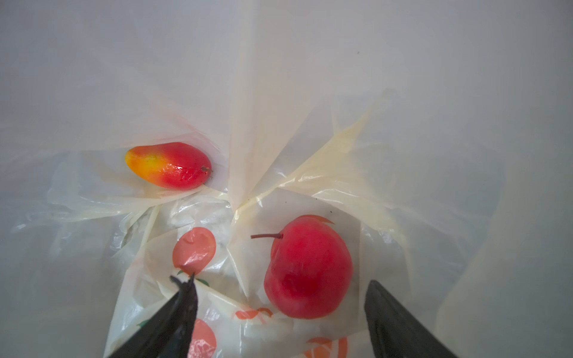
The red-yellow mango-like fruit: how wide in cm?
about 4.1 cm
